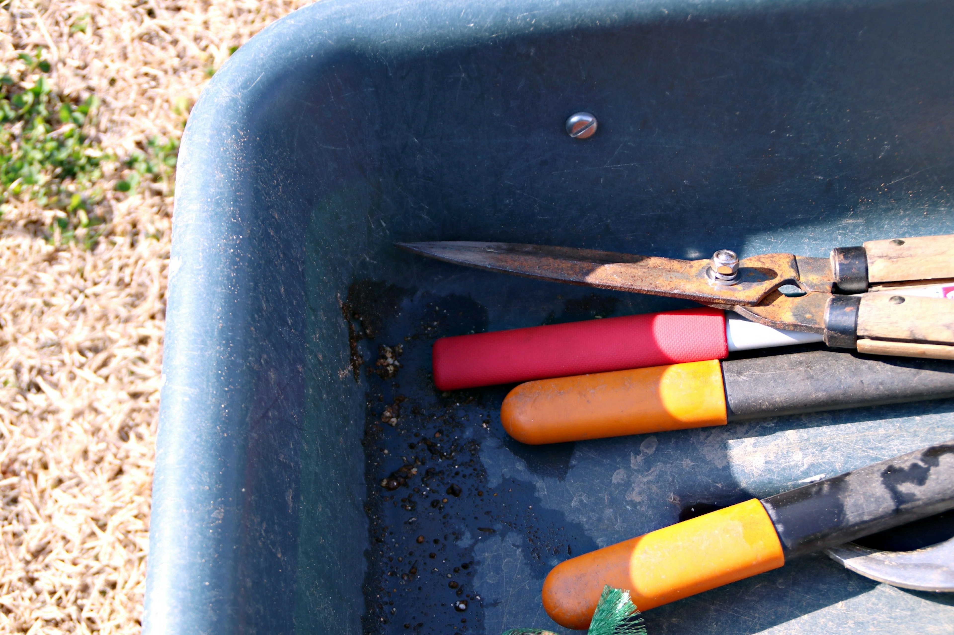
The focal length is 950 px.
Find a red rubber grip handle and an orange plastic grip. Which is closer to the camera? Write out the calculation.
Red rubber grip handle: pixel (579, 348), depth ≈ 46.3 cm
Orange plastic grip: pixel (667, 563), depth ≈ 40.7 cm
Compare the depths: 40.7 < 46.3
Closer: orange plastic grip
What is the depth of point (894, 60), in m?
0.437
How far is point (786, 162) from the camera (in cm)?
47.5
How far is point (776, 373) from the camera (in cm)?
44.7
